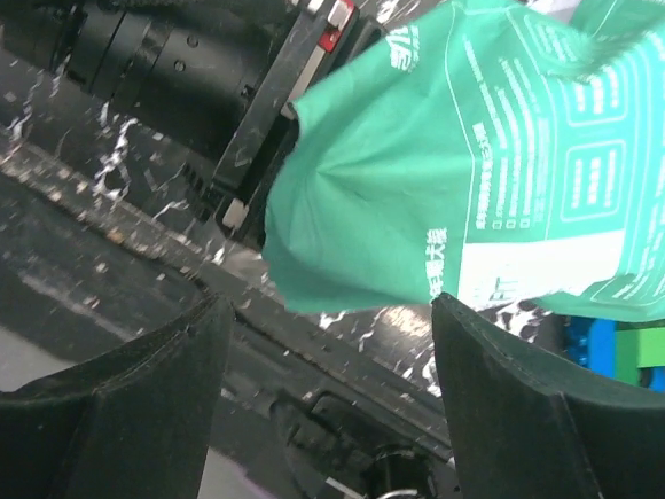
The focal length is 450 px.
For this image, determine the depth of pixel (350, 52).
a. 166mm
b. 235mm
a.
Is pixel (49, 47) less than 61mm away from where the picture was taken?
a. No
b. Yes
a.
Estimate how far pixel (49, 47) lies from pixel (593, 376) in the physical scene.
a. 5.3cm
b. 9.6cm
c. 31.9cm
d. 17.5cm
d.
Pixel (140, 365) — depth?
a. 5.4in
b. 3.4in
b.
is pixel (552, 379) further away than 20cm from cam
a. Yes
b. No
b.
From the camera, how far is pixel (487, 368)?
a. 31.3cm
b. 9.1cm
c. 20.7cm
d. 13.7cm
b.
